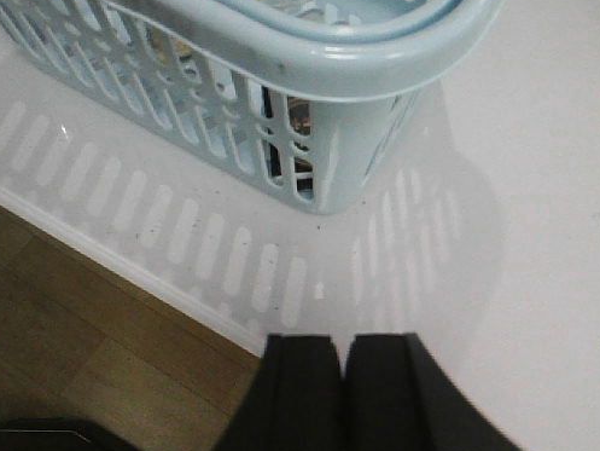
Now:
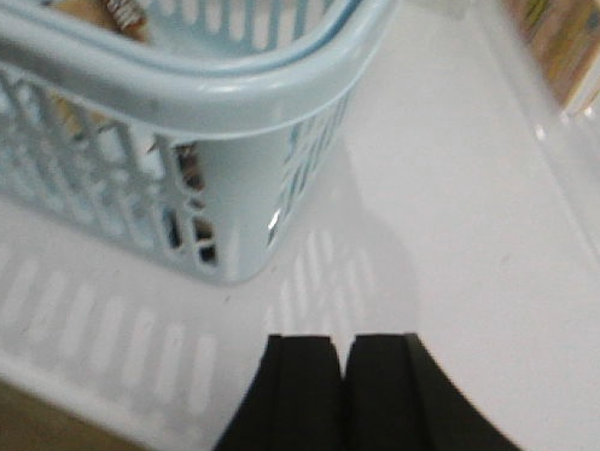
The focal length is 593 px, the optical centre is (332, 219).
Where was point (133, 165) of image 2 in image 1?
[245, 104]
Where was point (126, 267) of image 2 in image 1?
[226, 188]
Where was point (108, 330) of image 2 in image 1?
[209, 245]
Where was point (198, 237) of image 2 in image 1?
[297, 170]
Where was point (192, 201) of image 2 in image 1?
[297, 143]
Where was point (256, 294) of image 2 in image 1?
[344, 225]
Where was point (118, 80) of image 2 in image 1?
[249, 42]
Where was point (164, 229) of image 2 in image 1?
[266, 159]
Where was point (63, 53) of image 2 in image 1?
[199, 11]
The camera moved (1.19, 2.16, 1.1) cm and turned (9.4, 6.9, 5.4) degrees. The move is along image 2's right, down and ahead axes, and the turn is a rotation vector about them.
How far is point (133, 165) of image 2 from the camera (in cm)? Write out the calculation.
In image 1: (245, 104)
Lens distortion: small
Without the rotation = (245, 104) rotated by (-9.4, -6.9, -5.4) degrees = (166, 213)
Parallax in y = 213 − 165 = 48 px
Pixels from centre = 213 − 219 = -6 px
Depth = (focal length × move down − pixels from centre × move ahead) ÷ parallax = (593 × 2.16 − (-6) × 1.1) ÷ 48 = (1280.88 − (-6.6)) ÷ 48 = 1287.48 ÷ 48 = 26.8 cm
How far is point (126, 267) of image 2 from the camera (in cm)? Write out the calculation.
In image 1: (226, 188)
Lens distortion: small
Without the rotation = (226, 188) rotated by (-9.4, -6.9, -5.4) degrees = (151, 300)
Parallax in y = 300 − 267 = 33 px
Pixels from centre = 300 − 219 = 81 px
Depth = (focal length × move down − pixels from centre × move ahead) ÷ parallax = (593 × 2.16 − 81 × 1.1) ÷ 33 = (1280.88 − 89.1) ÷ 33 = 1191.78 ÷ 33 = 36.1 cm
